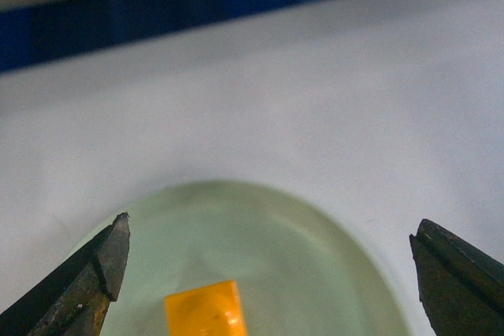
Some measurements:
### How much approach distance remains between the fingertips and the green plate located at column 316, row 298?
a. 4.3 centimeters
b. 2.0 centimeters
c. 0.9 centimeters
a. 4.3 centimeters

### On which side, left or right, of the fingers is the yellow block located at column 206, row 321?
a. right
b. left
b. left

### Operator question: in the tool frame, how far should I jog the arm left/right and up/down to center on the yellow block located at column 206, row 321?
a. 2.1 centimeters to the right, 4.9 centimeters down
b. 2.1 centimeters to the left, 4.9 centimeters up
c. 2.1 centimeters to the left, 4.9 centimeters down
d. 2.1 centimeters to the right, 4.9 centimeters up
c. 2.1 centimeters to the left, 4.9 centimeters down

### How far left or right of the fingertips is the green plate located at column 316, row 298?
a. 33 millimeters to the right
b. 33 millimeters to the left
a. 33 millimeters to the right

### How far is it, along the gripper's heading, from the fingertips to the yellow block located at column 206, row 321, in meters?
0.006 meters

